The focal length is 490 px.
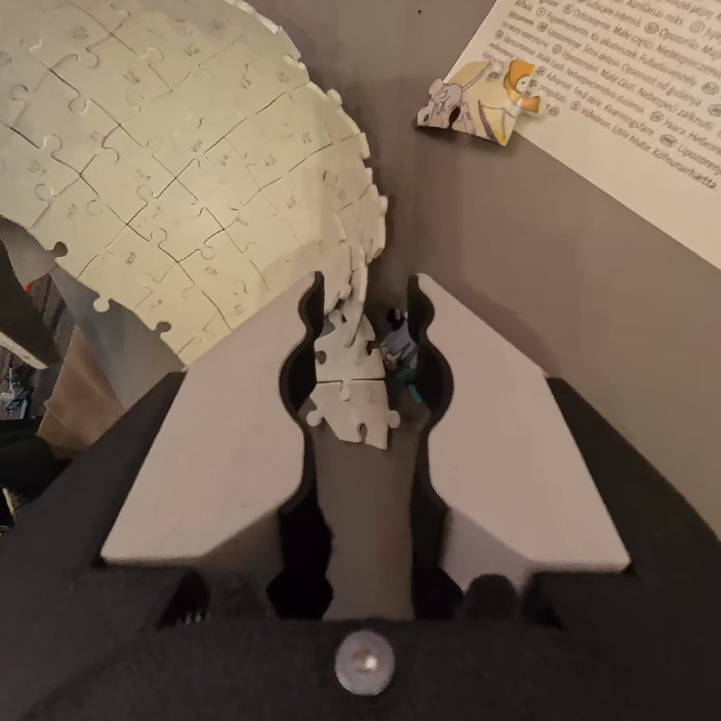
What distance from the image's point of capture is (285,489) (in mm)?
74

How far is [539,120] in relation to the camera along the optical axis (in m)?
0.132

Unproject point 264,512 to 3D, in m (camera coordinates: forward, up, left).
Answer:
(0.070, -0.021, 0.013)

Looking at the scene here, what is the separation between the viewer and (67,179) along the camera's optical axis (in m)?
0.157

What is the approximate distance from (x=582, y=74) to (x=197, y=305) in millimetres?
147

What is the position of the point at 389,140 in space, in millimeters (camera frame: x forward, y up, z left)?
(171, 80, -11)

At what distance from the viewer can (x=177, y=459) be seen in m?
0.077

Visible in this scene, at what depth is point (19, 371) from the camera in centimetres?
308.8

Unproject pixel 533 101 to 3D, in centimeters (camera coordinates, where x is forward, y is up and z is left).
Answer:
(13.0, 7.3, -4.8)

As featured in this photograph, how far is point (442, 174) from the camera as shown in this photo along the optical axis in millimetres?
155

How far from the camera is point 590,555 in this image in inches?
2.59

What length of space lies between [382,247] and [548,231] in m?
0.050

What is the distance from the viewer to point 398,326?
6.45 inches

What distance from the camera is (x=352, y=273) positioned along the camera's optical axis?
0.158m
